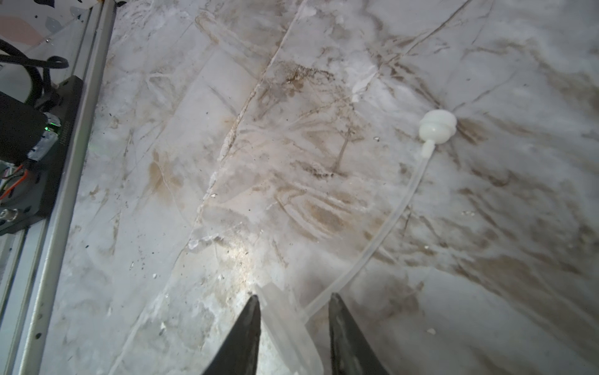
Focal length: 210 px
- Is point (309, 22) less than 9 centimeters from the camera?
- no
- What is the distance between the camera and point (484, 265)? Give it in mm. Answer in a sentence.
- Looking through the camera, point (484, 265) is about 102 millimeters away.
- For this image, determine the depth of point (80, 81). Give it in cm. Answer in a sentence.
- The distance from the camera to point (80, 81) is 29.4 centimeters.
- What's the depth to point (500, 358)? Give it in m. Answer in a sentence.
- The depth of point (500, 358) is 0.090 meters.
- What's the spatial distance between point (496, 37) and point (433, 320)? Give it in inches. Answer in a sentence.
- From point (496, 37) to point (433, 320) it is 6.8 inches.
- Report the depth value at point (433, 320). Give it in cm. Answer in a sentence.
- Looking through the camera, point (433, 320) is about 10.0 centimeters away.
